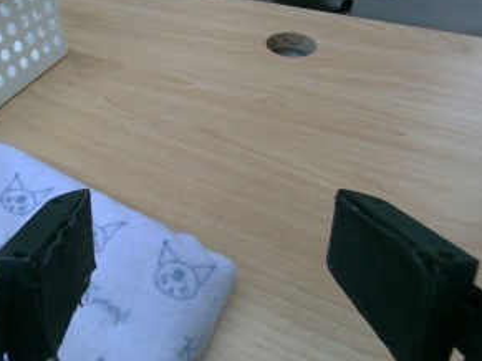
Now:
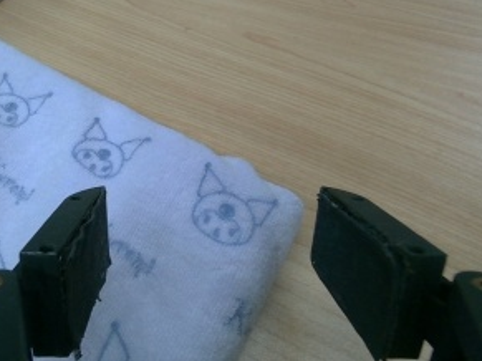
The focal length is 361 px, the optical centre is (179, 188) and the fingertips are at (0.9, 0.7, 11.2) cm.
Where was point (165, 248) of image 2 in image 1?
[136, 303]
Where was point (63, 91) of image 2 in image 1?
[61, 187]
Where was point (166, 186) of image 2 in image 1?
[136, 258]
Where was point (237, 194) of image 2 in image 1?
[186, 262]
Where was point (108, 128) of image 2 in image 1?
[94, 214]
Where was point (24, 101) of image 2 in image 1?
[31, 194]
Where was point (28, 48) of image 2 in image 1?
[30, 144]
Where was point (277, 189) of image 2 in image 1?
[216, 256]
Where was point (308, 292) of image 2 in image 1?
[243, 332]
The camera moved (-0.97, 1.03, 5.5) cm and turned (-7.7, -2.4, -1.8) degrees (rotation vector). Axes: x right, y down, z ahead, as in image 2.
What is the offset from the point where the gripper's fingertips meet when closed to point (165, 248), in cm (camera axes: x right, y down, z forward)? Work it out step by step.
Same point in image 1: (136, 303)
Lens distortion: small, but there's too little parallax to triangulate reliably
Estimated depth ≈ 11.4 cm
Right of the camera = (x - centre x) * depth / focal length = (165 - 179) * 11.4 / 361 = -0.4 cm
Down from the camera = (y - centre y) * depth / focal length = (248 - 188) * 11.4 / 361 = 1.9 cm
Offset = (right, down, depth) - fingertips = (-0.4, 1.9, 11.4) - (0.9, 0.7, 11.2) = (-1.3, 1.2, 0.2) cm
Between the fingers? maybe
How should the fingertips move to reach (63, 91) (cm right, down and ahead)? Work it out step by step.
Same point in image 1: (61, 187)
Lens distortion: small
Corrected for the turn = (61, 187) rotated by (7.7, 2.4, 1.8) degrees = (77, 135)
Shift in y = 135 - 91 = 44 px
Pixels from centre = 135 - 188 = -53 px
Depth = (focal length * move down - pixels from centre * move ahead) / shift = (361 * 1.03 - (-53) * 5.5) / 44 = (371.83 - (-291.5)) / 44 = 663.33 / 44 = 15.1 cm
Right of the camera = (x - centre x) * depth / focal length = (63 - 179) * 15.1 / 361 = -4.9 cm
Down from the camera = (y - centre y) * depth / focal length = (91 - 188) * 15.1 / 361 = -4.1 cm
Offset = (right, down, depth) - fingertips = (-4.9, -4.1, 15.1) - (0.9, 0.7, 11.2) = (-5.8, -4.8, 3.9) cm
Between the fingers? no
